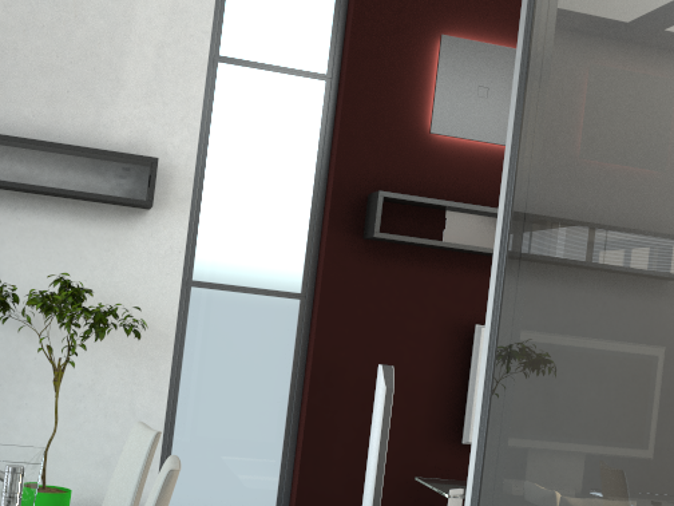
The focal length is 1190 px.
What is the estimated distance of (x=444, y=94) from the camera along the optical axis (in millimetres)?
8076

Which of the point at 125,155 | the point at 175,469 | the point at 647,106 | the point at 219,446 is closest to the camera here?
the point at 647,106

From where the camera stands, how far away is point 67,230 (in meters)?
7.59

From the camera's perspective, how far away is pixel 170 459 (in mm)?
3559

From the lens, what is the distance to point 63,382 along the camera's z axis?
7.56 m

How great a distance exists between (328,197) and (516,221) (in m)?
4.54

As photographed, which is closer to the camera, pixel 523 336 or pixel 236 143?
pixel 523 336

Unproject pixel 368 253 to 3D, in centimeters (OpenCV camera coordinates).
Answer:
(21, 1, 799)

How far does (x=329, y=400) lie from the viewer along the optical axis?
7900mm

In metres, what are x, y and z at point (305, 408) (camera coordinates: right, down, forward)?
(-0.21, 1.04, 7.89)

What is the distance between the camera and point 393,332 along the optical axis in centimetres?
800

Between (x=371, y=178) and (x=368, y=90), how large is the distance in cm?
59

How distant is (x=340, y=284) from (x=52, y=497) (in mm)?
2299

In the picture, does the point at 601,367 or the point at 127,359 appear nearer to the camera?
the point at 601,367

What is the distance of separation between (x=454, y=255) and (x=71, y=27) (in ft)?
9.38

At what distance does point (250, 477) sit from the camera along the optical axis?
800 cm

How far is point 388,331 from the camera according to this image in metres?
8.00

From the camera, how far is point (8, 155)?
23.8ft

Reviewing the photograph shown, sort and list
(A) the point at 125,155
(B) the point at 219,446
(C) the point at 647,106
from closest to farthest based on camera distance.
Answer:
(C) the point at 647,106, (A) the point at 125,155, (B) the point at 219,446

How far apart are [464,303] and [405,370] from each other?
2.03ft

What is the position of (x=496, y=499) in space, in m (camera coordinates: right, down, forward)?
(0.46, 0.72, 3.40)

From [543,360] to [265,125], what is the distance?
5.13m
